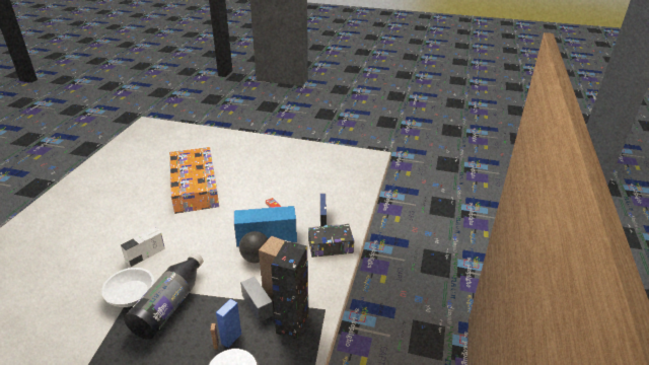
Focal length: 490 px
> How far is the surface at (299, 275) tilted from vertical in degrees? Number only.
0
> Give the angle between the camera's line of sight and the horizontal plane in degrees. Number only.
35
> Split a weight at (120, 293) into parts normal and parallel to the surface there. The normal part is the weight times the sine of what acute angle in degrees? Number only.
89
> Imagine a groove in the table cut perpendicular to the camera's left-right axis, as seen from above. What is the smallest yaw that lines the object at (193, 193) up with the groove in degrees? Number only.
16
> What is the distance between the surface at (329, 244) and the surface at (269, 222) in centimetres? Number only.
13.4
